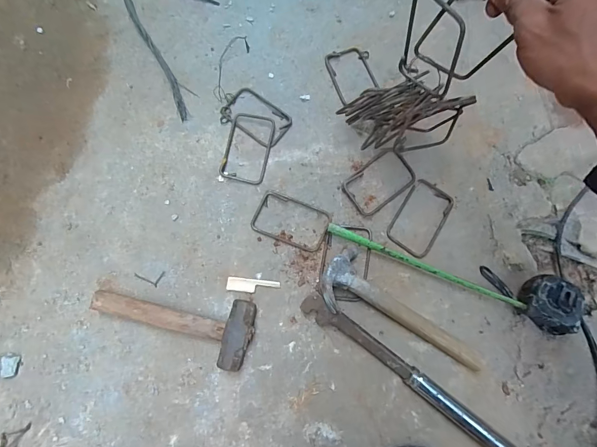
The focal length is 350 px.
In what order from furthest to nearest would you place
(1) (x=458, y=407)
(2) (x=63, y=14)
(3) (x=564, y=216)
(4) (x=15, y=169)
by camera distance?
(2) (x=63, y=14)
(4) (x=15, y=169)
(3) (x=564, y=216)
(1) (x=458, y=407)

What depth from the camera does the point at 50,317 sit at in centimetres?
53.6

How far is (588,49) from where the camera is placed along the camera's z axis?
24.8 cm

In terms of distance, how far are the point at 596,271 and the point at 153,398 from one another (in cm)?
68.1

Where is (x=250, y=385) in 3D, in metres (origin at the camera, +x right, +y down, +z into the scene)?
(-0.069, 0.232, 0.501)

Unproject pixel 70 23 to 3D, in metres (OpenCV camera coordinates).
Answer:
(-0.425, -0.374, 0.653)

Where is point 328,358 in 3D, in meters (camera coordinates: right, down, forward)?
(0.043, 0.196, 0.508)

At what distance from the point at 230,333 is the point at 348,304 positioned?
17.8 centimetres

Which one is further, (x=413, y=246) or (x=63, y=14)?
(x=63, y=14)

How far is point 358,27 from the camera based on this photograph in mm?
647

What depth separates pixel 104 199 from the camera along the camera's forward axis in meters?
0.576

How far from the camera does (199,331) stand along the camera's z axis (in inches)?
19.71

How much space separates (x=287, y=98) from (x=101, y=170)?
339 millimetres

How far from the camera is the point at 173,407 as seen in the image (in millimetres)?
500

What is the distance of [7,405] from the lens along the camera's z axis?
50.5 cm

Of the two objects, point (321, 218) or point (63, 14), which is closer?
point (321, 218)

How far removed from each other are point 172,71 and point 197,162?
18.7cm

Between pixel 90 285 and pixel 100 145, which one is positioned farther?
pixel 100 145

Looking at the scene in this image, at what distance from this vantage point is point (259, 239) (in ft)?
1.819

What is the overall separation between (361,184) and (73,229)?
0.472 meters

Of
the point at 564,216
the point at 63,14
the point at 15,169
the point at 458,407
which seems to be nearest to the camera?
the point at 458,407

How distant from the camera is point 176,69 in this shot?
2.072ft

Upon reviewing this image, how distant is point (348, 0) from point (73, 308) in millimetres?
718
